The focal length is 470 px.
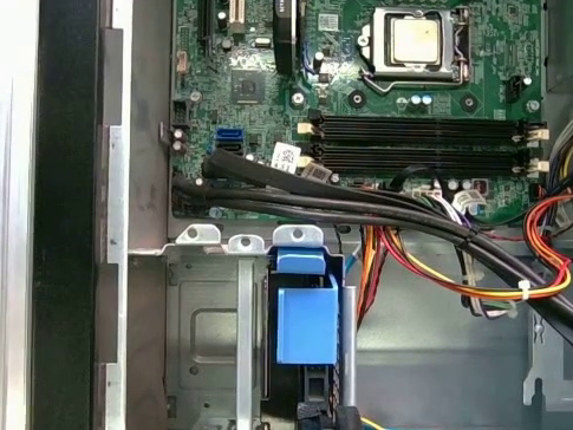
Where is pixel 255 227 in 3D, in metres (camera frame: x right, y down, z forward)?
(-0.020, 0.008, 0.307)

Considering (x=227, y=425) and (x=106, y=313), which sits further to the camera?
(x=227, y=425)

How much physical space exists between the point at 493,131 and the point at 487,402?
0.18 meters

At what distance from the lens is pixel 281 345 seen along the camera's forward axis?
156mm

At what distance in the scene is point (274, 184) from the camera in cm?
23.6

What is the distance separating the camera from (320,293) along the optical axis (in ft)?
0.52

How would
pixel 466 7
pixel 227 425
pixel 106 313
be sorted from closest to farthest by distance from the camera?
1. pixel 106 313
2. pixel 227 425
3. pixel 466 7

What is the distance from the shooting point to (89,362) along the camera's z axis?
0.463 ft

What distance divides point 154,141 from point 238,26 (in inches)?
3.97

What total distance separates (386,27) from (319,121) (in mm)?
79

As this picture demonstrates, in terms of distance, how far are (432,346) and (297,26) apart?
0.22 m

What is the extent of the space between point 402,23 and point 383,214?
0.15m

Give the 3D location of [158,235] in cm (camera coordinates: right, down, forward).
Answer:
(-7.5, 1.2, 27.6)

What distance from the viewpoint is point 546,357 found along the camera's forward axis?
256 mm

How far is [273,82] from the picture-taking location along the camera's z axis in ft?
1.02

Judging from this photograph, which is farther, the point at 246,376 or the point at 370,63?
the point at 370,63

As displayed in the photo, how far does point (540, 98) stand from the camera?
313mm

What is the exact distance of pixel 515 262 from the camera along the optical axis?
0.23 m

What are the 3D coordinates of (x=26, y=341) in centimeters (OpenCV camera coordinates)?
(-17.4, 8.5, 31.1)

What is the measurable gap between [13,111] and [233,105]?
0.496ft

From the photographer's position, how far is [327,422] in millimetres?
155

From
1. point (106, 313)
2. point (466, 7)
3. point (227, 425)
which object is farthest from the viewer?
point (466, 7)
